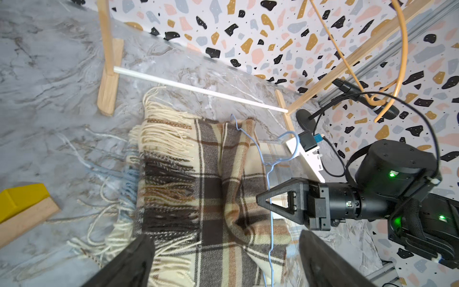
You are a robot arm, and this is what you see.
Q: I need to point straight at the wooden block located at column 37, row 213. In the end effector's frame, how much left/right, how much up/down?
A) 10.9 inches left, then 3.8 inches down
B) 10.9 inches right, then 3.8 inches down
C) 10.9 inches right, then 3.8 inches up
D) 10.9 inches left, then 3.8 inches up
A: A
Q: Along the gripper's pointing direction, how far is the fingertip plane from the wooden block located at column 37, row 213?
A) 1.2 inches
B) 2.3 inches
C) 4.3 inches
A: C
